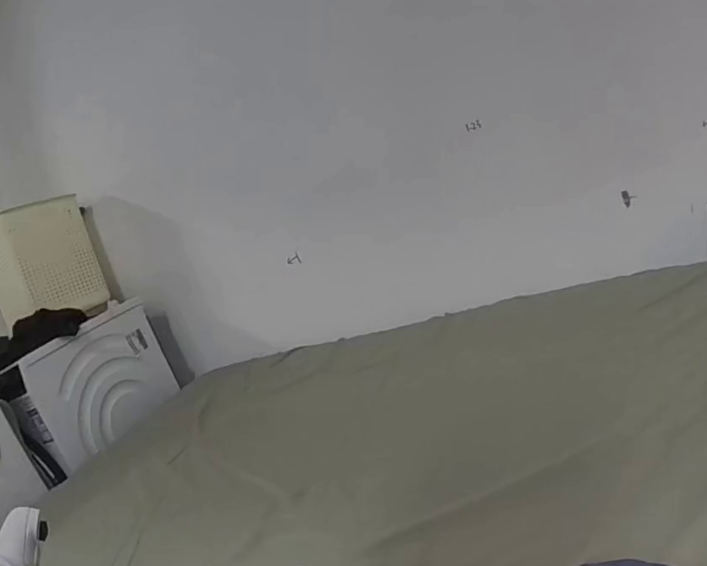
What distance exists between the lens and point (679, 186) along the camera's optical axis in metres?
1.057

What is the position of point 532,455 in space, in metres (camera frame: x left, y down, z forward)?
(-0.208, 0.197, 0.507)

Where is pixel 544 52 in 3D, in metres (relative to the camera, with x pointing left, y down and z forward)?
(-0.466, -0.620, 1.114)

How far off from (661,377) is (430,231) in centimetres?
85.4

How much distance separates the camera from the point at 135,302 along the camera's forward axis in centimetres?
164.5

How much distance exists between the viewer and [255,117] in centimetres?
145.7

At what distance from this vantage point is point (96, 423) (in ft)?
4.376

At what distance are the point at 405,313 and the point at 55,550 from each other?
1.099m

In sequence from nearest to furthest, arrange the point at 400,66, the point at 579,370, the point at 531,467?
1. the point at 531,467
2. the point at 579,370
3. the point at 400,66

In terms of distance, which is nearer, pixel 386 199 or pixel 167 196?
pixel 386 199

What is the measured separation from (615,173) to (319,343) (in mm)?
1032

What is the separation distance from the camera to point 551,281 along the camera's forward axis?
4.084ft

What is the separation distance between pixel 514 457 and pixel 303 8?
1.346m

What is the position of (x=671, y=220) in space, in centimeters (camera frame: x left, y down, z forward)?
(-81.8, -20.1, 108.4)

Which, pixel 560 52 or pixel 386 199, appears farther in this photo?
pixel 386 199

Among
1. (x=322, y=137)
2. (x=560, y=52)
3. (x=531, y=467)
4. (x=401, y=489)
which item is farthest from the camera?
(x=322, y=137)

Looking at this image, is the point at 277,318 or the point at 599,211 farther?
the point at 277,318

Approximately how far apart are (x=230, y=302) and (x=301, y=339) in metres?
0.292

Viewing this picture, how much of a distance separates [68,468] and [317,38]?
1423mm

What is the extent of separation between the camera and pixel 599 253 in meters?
1.179

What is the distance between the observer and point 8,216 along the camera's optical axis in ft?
4.720

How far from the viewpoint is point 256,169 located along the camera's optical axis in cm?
150.0

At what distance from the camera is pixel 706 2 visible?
906 mm
